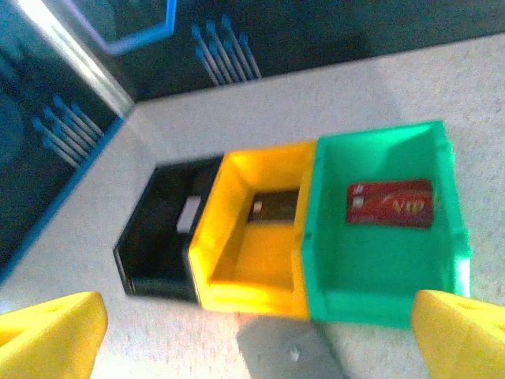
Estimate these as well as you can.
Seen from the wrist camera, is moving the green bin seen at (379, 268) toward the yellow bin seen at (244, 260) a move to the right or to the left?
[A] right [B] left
[B] left
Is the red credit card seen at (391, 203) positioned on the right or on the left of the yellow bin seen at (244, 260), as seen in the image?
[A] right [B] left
[A] right
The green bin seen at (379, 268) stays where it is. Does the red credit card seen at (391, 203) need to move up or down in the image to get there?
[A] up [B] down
[B] down
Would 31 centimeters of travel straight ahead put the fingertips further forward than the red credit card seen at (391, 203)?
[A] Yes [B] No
[A] Yes
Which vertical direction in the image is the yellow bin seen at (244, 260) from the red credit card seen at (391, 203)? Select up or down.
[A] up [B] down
[B] down
